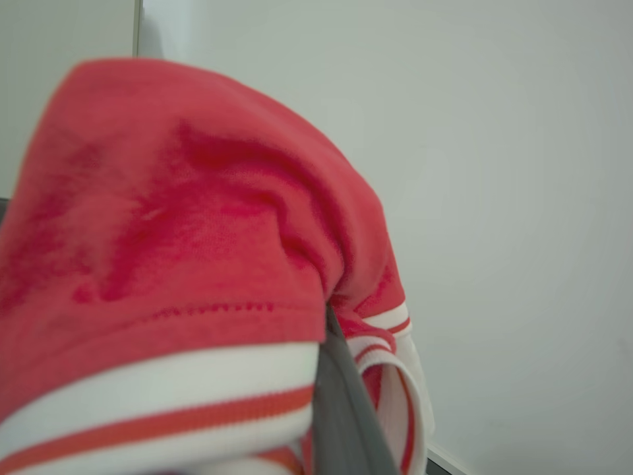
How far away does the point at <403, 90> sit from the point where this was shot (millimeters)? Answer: 568
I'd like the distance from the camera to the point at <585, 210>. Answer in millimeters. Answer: 451
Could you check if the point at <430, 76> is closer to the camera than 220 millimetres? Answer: Nope
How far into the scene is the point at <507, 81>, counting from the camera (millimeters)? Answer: 482
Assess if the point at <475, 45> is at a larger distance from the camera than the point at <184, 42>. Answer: Nope
